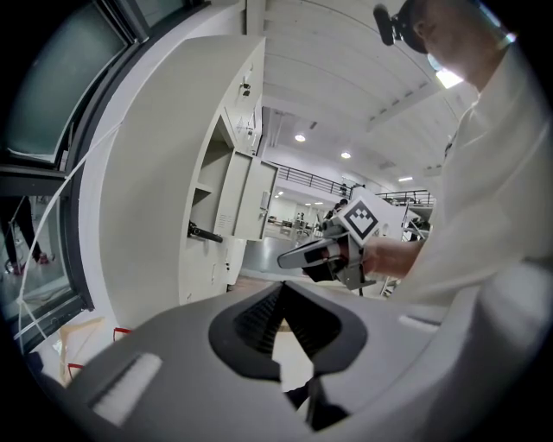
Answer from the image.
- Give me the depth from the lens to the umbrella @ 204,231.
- ~17.9 inches
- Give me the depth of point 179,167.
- ~11.1 inches
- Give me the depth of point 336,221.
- ~8.7 inches
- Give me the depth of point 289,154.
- ~237.7 inches
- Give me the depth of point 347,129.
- ~70.0 inches
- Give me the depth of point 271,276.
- ~68.2 inches
